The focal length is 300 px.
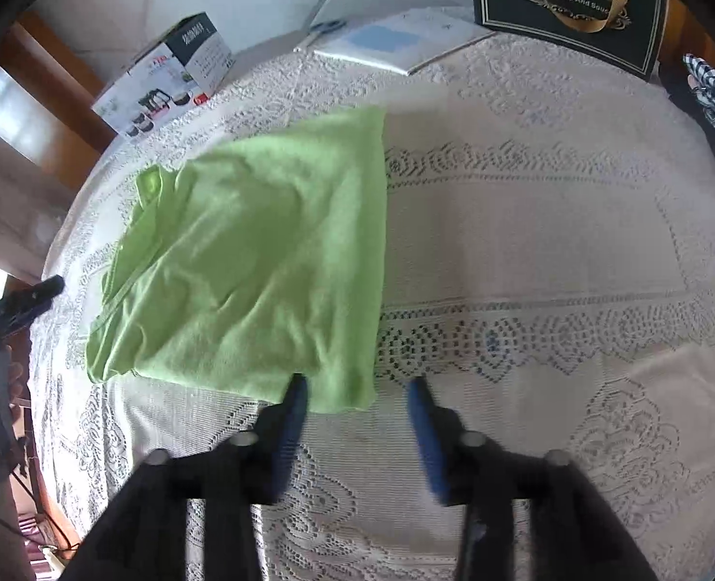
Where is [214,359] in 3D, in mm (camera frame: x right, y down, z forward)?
(-92, 43, 171)

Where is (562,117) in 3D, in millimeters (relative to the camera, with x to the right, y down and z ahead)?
(183, -158, 185)

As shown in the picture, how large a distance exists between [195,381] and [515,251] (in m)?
0.221

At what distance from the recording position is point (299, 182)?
0.686 feet

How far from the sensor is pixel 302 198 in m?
0.205

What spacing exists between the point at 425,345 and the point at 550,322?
0.244 feet

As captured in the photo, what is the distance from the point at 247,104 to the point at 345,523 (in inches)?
16.61

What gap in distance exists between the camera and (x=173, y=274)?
0.189 meters

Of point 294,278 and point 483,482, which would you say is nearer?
point 483,482

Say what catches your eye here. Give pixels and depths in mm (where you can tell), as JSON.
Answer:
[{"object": "dark gift box", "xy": [568, 14]}, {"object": "white lace tablecloth", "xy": [525, 251]}, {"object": "checked cloth", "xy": [713, 96]}, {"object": "white appliance box", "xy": [162, 77]}, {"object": "light green garment", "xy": [259, 251], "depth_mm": 192}]

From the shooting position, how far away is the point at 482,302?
0.511ft

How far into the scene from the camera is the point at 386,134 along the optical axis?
0.217 m

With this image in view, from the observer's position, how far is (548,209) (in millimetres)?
163

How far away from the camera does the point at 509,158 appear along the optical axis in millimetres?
183

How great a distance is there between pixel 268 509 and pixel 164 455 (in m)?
0.119

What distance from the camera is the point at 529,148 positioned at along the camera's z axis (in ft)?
0.596

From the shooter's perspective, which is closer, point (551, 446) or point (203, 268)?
point (551, 446)

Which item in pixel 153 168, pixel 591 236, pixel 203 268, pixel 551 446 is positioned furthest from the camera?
pixel 153 168
